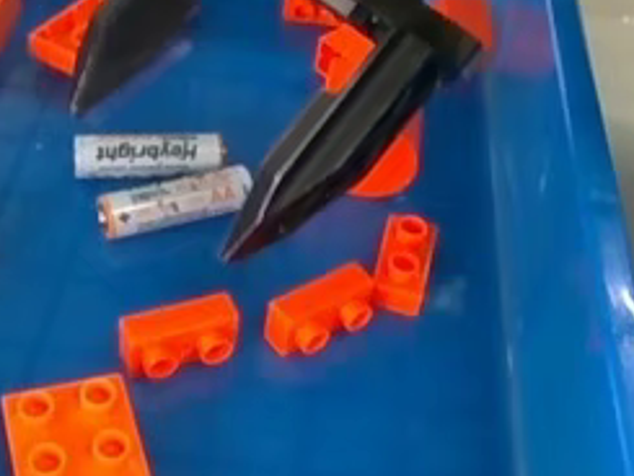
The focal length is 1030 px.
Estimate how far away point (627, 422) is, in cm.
20.0
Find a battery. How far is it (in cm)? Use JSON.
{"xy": [153, 156], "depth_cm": 31.1}
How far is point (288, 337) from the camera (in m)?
0.27
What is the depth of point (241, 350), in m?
0.27
